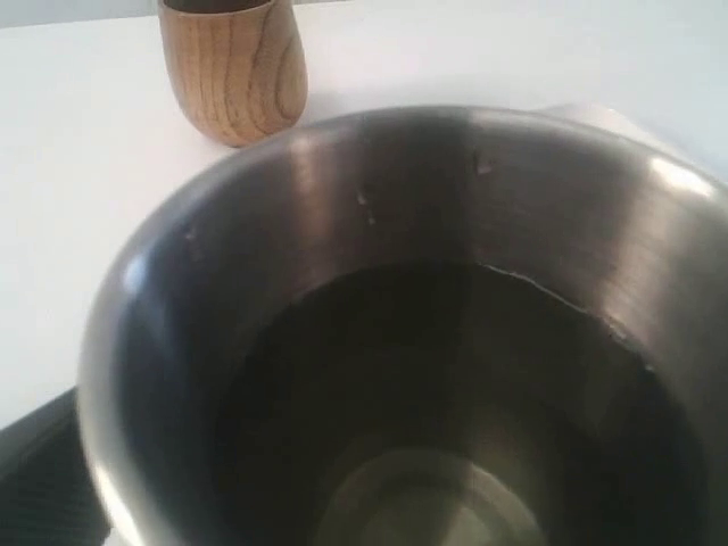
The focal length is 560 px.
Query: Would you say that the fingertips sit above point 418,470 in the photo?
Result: Yes.
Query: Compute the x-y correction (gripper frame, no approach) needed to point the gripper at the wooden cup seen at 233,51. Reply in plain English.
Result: Go 66 mm left and 65 mm up.
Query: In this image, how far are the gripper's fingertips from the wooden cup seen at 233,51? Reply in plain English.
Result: roughly 218 mm
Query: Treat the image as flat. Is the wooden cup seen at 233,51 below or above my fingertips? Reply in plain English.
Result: The wooden cup seen at 233,51 appears above the fingertips in the image.
